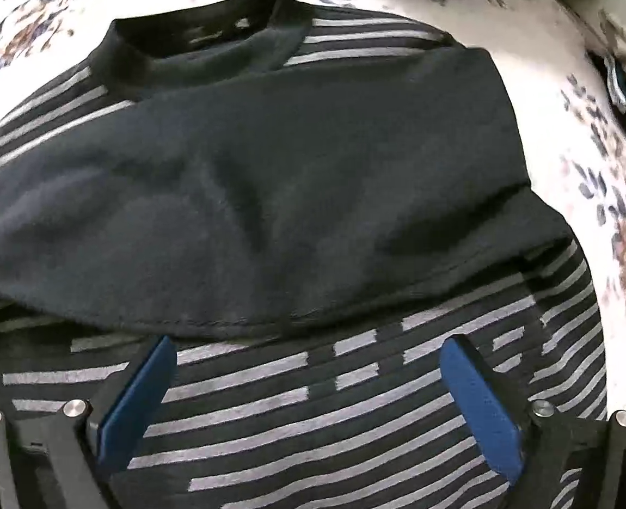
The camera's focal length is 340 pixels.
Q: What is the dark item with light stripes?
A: It is a striped shirt or sweater.
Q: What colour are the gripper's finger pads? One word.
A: Blue
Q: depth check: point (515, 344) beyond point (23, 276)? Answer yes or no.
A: Yes.
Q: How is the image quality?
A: Fairly soft, with smudged detail
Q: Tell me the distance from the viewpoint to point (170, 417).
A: Estimated at 0.161 m.
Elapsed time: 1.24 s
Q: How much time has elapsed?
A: The elapsed time is 1.24 s.
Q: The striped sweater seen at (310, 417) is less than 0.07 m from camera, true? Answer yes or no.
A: No.
